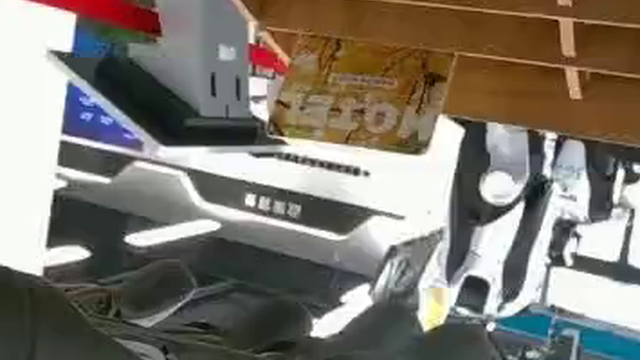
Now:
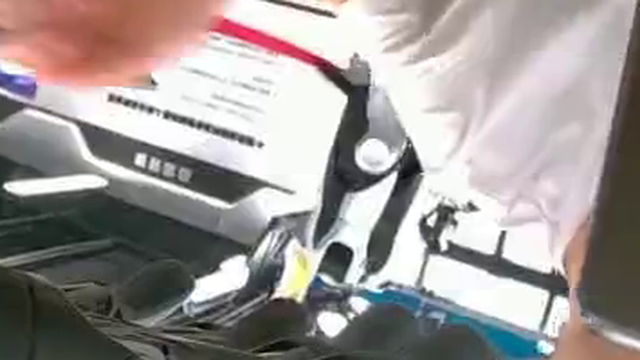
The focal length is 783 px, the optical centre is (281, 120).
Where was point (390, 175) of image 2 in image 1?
[517, 204]
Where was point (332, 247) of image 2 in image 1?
[468, 280]
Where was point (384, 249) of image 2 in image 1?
[519, 276]
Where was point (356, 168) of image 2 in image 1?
[483, 202]
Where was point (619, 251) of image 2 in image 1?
out of view
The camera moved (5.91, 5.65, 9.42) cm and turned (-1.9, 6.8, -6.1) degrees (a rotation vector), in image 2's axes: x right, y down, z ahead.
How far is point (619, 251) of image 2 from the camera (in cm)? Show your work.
In image 1: out of view, so can't triangulate
Depth ≈ 13.6 cm
